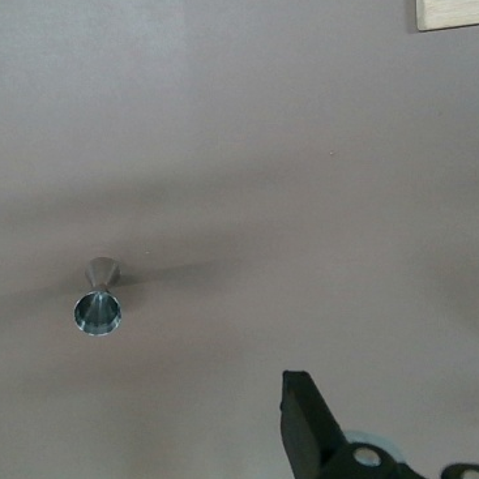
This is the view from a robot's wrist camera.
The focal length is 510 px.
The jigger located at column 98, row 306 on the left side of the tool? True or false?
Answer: True
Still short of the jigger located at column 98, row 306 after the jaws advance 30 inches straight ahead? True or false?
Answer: False
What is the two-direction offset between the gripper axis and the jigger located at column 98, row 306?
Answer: 2.5 inches left / 3.7 inches down
